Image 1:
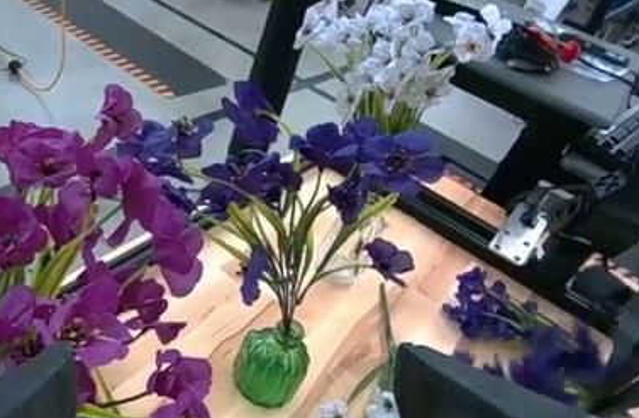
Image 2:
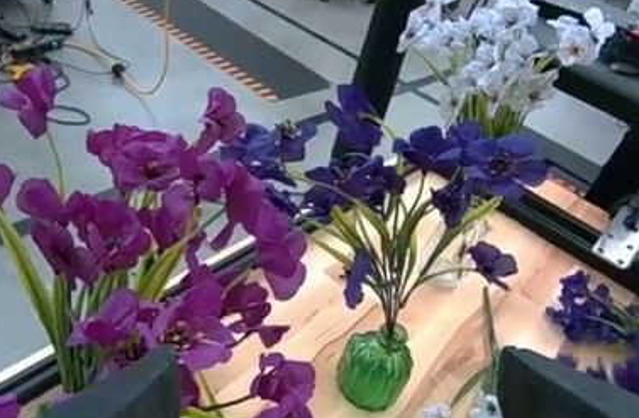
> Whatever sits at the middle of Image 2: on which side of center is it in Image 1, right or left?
left
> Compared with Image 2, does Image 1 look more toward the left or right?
right
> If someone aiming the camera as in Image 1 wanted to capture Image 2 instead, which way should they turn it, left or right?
left
